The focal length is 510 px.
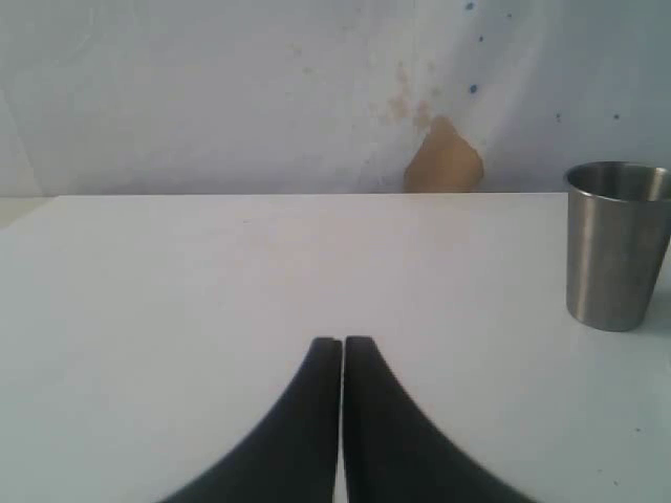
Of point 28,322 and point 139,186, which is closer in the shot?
point 28,322

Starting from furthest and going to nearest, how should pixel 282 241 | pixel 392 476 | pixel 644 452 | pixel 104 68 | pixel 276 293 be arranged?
1. pixel 104 68
2. pixel 282 241
3. pixel 276 293
4. pixel 644 452
5. pixel 392 476

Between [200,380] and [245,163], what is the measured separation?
1.391 ft

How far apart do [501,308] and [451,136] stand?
12.68 inches

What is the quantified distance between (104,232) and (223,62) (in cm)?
27.2

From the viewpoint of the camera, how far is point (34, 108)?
753 mm

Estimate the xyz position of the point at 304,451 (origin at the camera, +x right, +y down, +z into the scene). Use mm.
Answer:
(-4, 31, 71)

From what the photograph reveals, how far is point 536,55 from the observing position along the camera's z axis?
2.169ft

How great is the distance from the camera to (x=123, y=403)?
0.379 m

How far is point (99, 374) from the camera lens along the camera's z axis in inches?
16.14

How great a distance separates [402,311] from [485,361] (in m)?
0.089

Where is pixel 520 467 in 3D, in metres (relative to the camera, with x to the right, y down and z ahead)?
(0.113, 0.146, 0.317)

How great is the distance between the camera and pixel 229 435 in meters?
0.348

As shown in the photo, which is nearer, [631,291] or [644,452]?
[644,452]

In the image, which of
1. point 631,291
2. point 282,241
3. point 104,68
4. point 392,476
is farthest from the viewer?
point 104,68

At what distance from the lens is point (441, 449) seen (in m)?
0.073

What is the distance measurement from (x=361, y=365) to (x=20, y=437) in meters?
0.354

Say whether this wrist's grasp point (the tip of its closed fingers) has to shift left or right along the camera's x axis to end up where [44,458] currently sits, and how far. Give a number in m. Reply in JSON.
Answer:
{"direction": "left", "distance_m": 0.189}

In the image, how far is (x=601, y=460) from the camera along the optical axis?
318 millimetres

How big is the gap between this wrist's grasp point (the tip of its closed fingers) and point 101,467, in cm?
28.3

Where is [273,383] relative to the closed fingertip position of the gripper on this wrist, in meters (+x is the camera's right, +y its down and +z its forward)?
(-0.047, 0.085, 0.271)

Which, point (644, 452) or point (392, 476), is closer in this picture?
point (392, 476)

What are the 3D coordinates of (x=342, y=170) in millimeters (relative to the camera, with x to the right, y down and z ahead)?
(13, -85, 755)

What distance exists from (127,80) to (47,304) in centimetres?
35.3

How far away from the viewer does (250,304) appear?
1.605ft

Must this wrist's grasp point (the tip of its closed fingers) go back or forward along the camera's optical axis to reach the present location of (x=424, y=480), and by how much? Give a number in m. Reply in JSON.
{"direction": "back", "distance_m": 0.056}

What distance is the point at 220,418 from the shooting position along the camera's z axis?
1.187 ft
